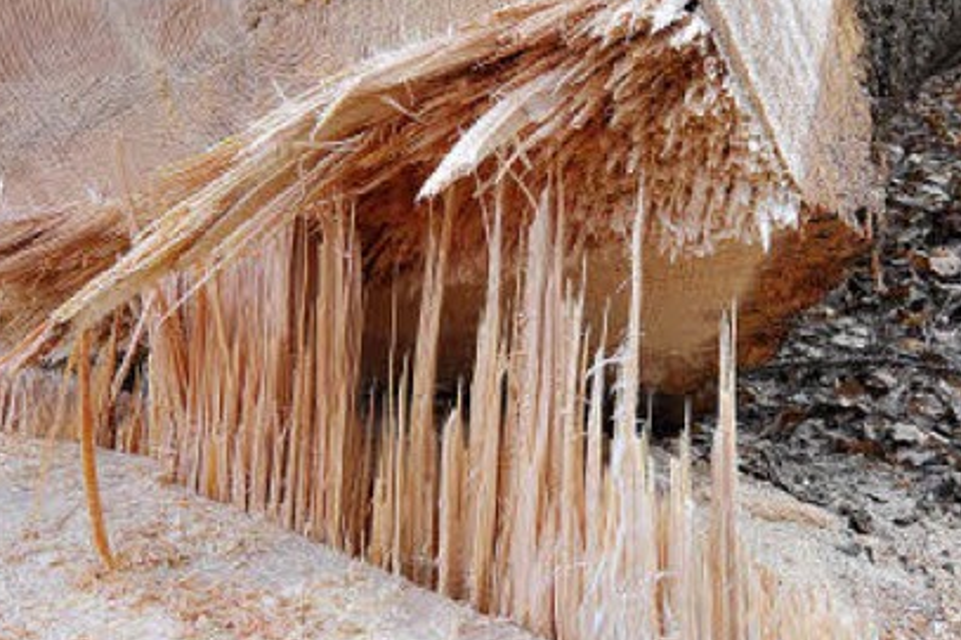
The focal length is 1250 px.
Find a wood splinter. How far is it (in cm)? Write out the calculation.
Pixel: (88, 459)
Edge pixels: (81, 331), (102, 567)
Span in pixels = sqrt((102 - 81)**2 + (567 - 331)**2) = 237 px
Physical span ~ 14.7 cm
Distance from the camera = focal length * physical span / span in pixels = 1250 * 14.7 / 237 = 77.5 cm
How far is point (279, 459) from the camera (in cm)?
96.5
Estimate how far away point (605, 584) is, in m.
0.769
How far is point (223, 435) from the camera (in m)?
0.984
